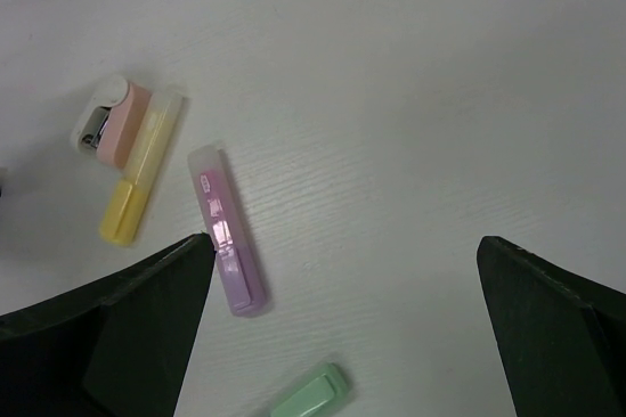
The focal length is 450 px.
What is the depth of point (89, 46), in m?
0.37
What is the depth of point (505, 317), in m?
0.12
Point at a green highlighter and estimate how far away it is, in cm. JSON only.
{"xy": [279, 413], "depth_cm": 25.9}
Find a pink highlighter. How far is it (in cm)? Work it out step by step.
Position in the image: (229, 230)
Endpoints: (201, 148), (251, 312)
Apparent size = √((251 - 201)² + (312 - 148)²) = 171 px
Actual size ≈ 11.7 cm
Distance = focal length × actual size / apparent size = 450 × 11.7 / 171 = 30.8 cm
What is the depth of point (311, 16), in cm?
32.4
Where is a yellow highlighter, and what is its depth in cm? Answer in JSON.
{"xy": [143, 185], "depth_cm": 31.7}
